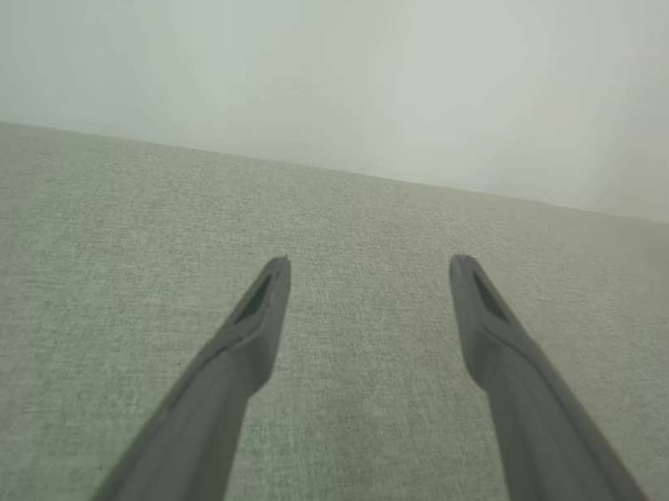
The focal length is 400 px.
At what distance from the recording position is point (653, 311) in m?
0.263

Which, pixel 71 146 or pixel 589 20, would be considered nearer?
pixel 71 146

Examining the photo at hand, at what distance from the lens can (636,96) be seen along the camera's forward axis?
1.802 ft

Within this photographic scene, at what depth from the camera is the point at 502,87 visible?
509 millimetres

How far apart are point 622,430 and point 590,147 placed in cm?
55.4

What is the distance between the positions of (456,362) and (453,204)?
201 mm

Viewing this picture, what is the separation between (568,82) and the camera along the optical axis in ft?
1.709

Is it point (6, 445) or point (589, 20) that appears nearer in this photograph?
point (6, 445)

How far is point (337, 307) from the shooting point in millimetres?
190

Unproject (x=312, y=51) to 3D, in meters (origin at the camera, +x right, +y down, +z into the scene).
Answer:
(-0.024, -0.225, 0.450)

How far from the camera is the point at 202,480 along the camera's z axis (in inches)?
2.44

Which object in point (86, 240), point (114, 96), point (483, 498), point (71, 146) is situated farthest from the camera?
point (114, 96)

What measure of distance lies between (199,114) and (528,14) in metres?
0.412

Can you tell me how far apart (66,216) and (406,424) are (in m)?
0.189

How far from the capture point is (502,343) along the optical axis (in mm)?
75

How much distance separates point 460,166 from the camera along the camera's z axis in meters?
0.565

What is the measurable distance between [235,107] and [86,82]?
5.99 inches

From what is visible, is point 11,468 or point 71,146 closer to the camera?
point 11,468

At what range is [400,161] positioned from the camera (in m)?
0.544

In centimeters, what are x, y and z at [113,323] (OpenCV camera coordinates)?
(-8.4, 2.8, 15.6)

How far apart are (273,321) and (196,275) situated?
0.357ft

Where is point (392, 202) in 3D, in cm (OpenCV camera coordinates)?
(4.7, -3.8, 31.6)

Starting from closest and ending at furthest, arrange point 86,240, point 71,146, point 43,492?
point 43,492
point 86,240
point 71,146
